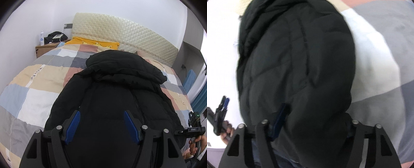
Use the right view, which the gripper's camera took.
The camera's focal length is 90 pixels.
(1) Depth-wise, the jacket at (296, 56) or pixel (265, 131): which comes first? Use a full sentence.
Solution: Of the two, the jacket at (296, 56) and pixel (265, 131), the one nearest the camera is pixel (265, 131).
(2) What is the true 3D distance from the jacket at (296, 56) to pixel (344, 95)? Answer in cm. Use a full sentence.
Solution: distance from the jacket at (296, 56) to pixel (344, 95) is roughly 8.5 cm
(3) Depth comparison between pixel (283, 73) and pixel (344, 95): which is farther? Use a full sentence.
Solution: In this photo, of pixel (283, 73) and pixel (344, 95), the more distant one is pixel (283, 73).
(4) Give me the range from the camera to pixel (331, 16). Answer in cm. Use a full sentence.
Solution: The camera is separated from pixel (331, 16) by 9.1 cm.
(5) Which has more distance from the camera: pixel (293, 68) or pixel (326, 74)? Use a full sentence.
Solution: From the camera's viewpoint, the farther of pixel (326, 74) and pixel (293, 68) is pixel (293, 68).
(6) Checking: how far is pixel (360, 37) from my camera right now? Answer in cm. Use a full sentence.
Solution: Pixel (360, 37) appears at a camera distance of 10.2 cm.
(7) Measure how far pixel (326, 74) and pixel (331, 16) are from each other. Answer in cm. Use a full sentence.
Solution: The vector from pixel (326, 74) to pixel (331, 16) has a length of 8.5 cm.
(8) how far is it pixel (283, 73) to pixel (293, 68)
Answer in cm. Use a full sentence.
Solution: In the real scene, pixel (283, 73) and pixel (293, 68) are separated by 2.2 cm, point to point.
